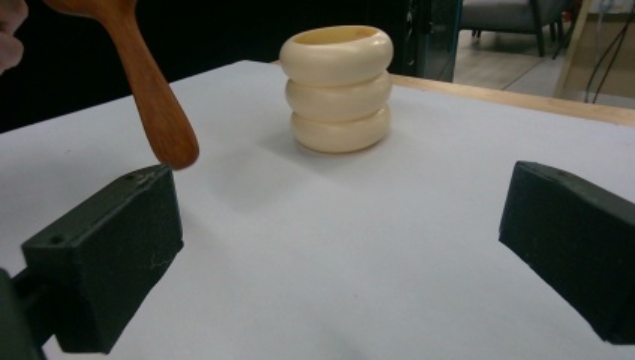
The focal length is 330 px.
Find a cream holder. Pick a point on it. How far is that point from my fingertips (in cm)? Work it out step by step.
Where the fingertips would meet: at (342, 204), depth ≈ 11.2 cm
Cream holder: at (336, 57), depth ≈ 26.2 cm
Forward = object depth − fingertip depth = 26.2 − 11.2 = 15.0 cm
Right of the fingertips ≈ 0.7 cm
Down from the fingertips ≈ -10.7 cm
Straight-line distance = √(forward² + right² + down²) = √(15.0² + 0.7² + (-10.7)²) = 18.4 cm
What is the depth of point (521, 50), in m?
3.034
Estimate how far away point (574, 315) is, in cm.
16.0
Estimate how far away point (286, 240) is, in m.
0.224
